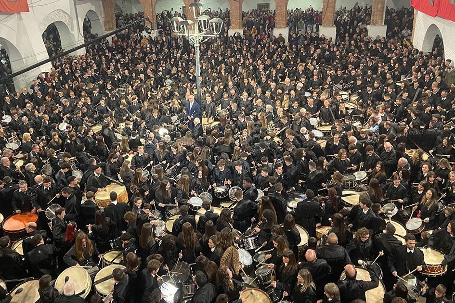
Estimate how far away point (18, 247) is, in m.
7.703
